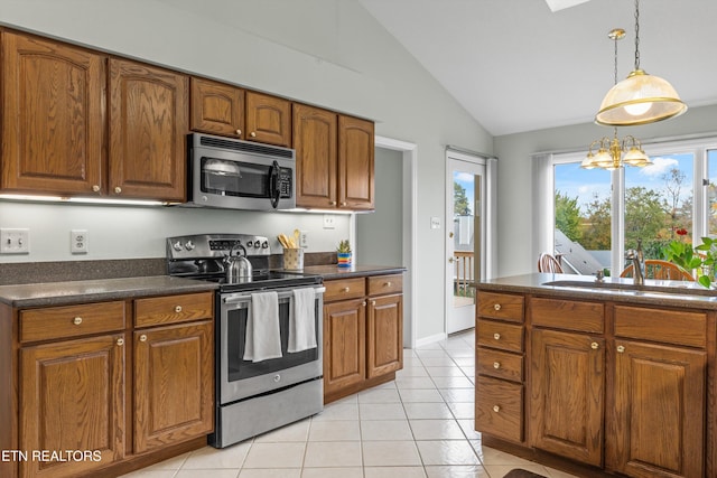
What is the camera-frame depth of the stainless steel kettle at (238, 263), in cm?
294.3
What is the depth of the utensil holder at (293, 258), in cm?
348.8
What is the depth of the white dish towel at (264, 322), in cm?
268.6
